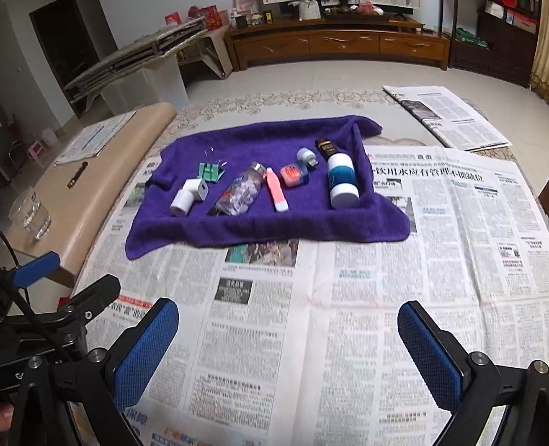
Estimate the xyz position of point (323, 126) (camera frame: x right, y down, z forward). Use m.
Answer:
(0.082, -0.164, 0.411)

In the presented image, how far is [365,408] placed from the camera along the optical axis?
186 mm

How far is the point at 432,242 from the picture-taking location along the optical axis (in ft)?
0.901

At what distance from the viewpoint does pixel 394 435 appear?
16.0cm

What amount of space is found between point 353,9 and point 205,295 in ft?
6.993

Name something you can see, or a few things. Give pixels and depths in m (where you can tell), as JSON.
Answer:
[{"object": "glass", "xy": [30, 214]}, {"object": "purple towel", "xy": [183, 231], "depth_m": 0.329}, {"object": "clear bottle", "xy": [242, 193]}, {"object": "white-and-blue bottle", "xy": [342, 179], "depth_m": 0.311}]

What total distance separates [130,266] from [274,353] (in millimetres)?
250

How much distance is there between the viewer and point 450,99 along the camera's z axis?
0.469 m

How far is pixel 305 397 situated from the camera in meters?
0.205

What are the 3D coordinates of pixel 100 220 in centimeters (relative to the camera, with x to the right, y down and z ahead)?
(-33.5, -0.6, 41.5)

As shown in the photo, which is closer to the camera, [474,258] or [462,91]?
[474,258]

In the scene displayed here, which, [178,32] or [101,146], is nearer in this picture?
[101,146]

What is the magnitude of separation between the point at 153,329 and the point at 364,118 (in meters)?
0.418

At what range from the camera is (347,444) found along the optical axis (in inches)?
6.54

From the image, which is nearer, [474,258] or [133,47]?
[474,258]

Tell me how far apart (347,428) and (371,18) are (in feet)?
7.320

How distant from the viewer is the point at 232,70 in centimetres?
197.4

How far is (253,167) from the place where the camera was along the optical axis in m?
0.358
